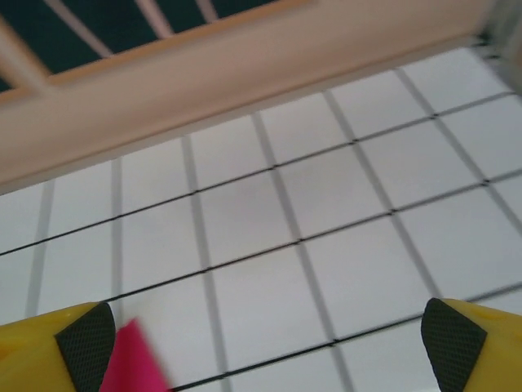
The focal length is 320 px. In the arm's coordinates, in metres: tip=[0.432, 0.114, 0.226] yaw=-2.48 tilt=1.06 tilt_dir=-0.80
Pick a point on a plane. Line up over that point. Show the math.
Plane: pixel (135, 367)
Where the gripper would land: (317, 377)
Gap right in the picture ≈ -0.167 m
Gap up in the picture ≈ 0.012 m
Picture right, in the arm's axes = (cos(yaw), sin(yaw)) = (cos(-2.48), sin(-2.48)) = (-0.789, -0.614)
Picture up, in the arm's axes = (-sin(yaw), cos(yaw)) = (0.614, -0.789)
Move = gap right · picture right + gap up · picture up = -0.167 · (-0.789, -0.614) + 0.012 · (0.614, -0.789) = (0.139, 0.093) m
Target = tip + move = (0.432, 0.114) + (0.139, 0.093) = (0.571, 0.207) m
Distance to move = √(0.139² + 0.093²) = 0.167 m
Lined up before moving (within 0.02 m)? 0.167 ≥ 0.02, so no
